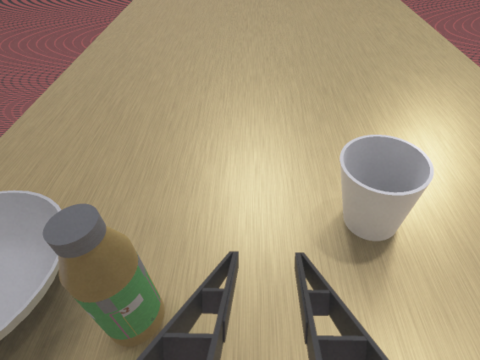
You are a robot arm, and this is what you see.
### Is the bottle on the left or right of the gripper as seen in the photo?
left

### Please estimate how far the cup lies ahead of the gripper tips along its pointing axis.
roughly 20.7 cm

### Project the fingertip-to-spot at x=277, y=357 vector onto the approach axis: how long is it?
roughly 9.2 cm

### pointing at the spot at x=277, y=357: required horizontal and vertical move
0.7 cm to the right and 13.2 cm down

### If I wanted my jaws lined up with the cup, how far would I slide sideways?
12.1 cm to the right

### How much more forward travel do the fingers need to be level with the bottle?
roughly 6.1 cm

